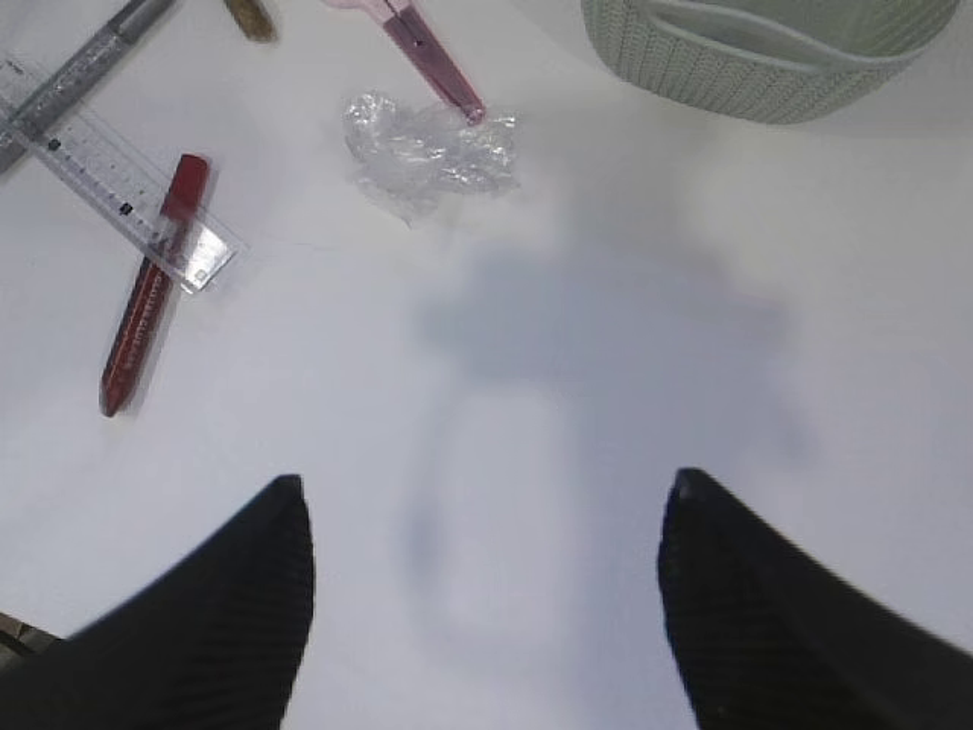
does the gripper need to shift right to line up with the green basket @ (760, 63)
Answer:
yes
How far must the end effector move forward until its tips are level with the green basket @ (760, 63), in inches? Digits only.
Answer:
8.4
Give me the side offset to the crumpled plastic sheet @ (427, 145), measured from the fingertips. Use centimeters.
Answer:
left by 2.2
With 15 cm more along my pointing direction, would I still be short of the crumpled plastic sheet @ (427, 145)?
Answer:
yes
